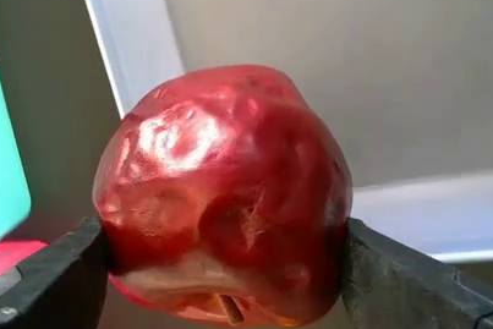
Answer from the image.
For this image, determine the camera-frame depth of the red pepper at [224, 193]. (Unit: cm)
8.4 cm
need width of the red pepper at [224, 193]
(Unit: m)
0.064 m
